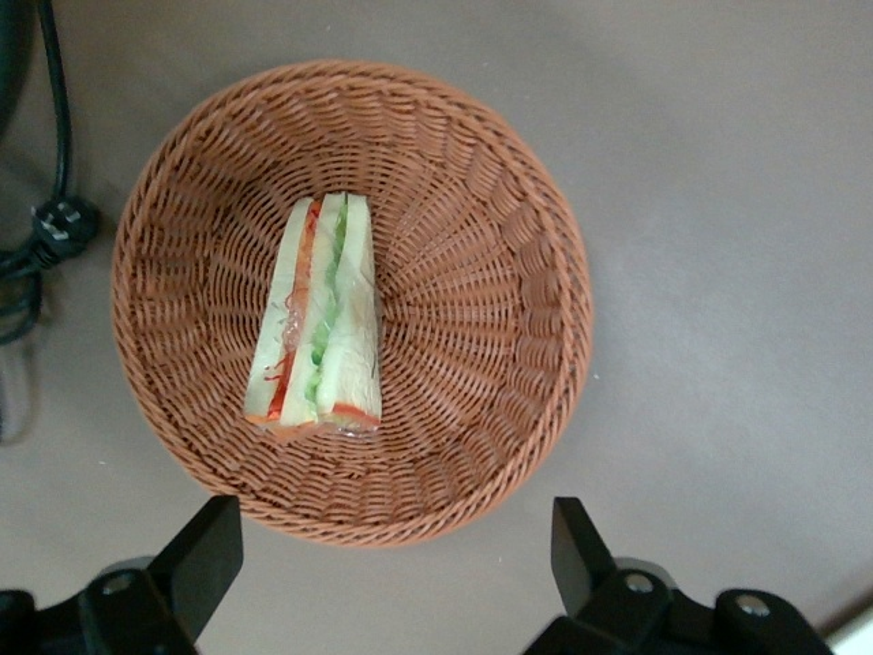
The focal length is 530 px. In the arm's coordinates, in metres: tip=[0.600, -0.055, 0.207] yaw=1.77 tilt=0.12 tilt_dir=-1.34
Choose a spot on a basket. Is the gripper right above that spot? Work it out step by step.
Basket: at (476, 274)
Where the gripper would land: (453, 364)
Error right in the image ≈ 0.015 m
Error up in the image ≈ 0.059 m
Image right, in the arm's axes = (cos(yaw), sin(yaw)) = (cos(1.77), sin(1.77)) = (-0.198, 0.980)
Image up, in the arm's axes = (-sin(yaw), cos(yaw)) = (-0.980, -0.198)
Move = error right * image right + error up * image up = 0.015 * (-0.198, 0.980) + 0.059 * (-0.980, -0.198) = (-0.061, 0.003) m
Target = tip + move = (0.600, -0.055) + (-0.061, 0.003) = (0.539, -0.052) m
Distance to move = sqrt((-0.061)^2 + 0.003^2) = 0.061 m
Lined up (within 0.02 m)? 0.061 >= 0.02, so no
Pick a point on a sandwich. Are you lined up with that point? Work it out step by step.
Sandwich: at (317, 326)
Where the gripper would land: (453, 364)
Error right in the image ≈ -0.064 m
Error up in the image ≈ 0.037 m
Image right, in the arm's axes = (cos(yaw), sin(yaw)) = (cos(1.77), sin(1.77)) = (-0.198, 0.980)
Image up, in the arm's axes = (-sin(yaw), cos(yaw)) = (-0.980, -0.198)
Move = error right * image right + error up * image up = -0.064 * (-0.198, 0.980) + 0.037 * (-0.980, -0.198) = (-0.024, -0.070) m
Target = tip + move = (0.600, -0.055) + (-0.024, -0.070) = (0.576, -0.125) m
Distance to move = sqrt((-0.024)^2 + (-0.070)^2) = 0.074 m
Lined up (within 0.02 m)? 0.074 >= 0.02, so no
